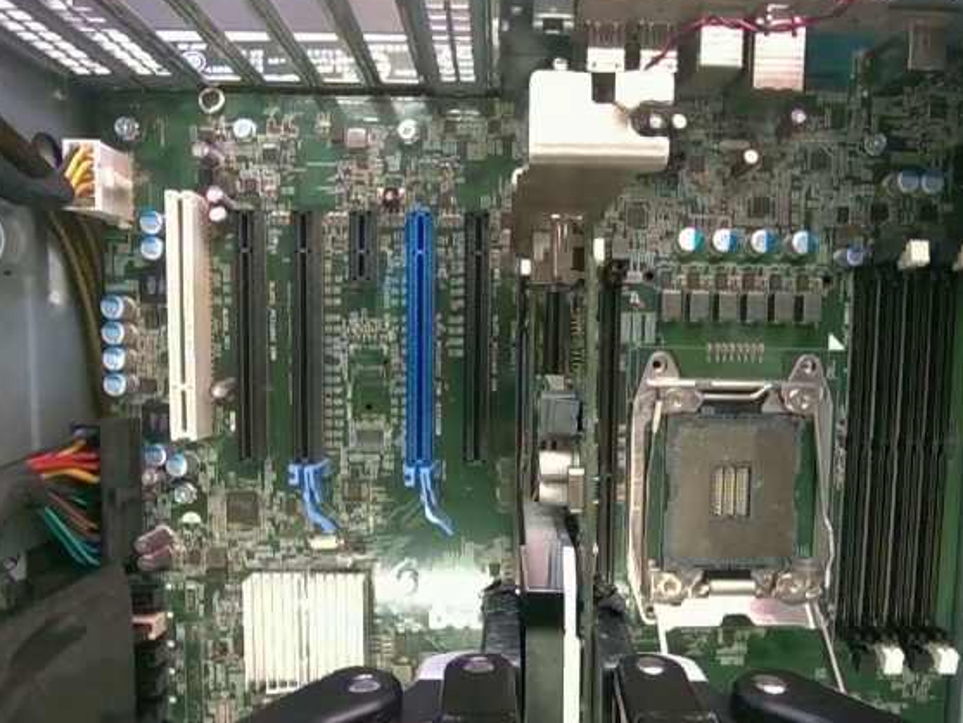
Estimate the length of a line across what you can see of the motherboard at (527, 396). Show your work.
Actual size: about 27.0 cm
Endpoints: (117, 403), (849, 391)
Size in the image = sqrt((849 - 117)^2 + (403 - 391)^2) = 732 px
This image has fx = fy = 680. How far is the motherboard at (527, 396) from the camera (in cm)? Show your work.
Distance = focal length * actual size / size in the image = 680 * 27.0 / 732 = 25.1 cm
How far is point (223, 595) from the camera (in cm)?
25.4
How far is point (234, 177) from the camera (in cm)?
24.2
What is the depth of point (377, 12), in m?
0.18
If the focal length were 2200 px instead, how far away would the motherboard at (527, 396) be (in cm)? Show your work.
Distance = focal length * actual size / size in the image = 2200 * 27.0 / 732 = 81.1 cm
